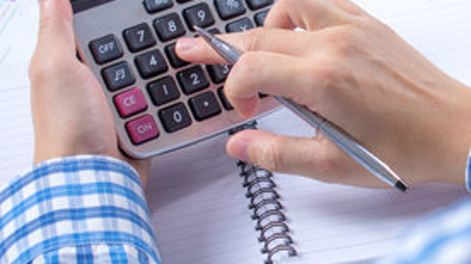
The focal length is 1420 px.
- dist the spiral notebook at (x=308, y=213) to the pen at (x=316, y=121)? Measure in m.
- 0.05 m.
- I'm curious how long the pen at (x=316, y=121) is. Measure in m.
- 0.13 m.
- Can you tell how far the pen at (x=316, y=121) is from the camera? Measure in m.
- 0.73 m.
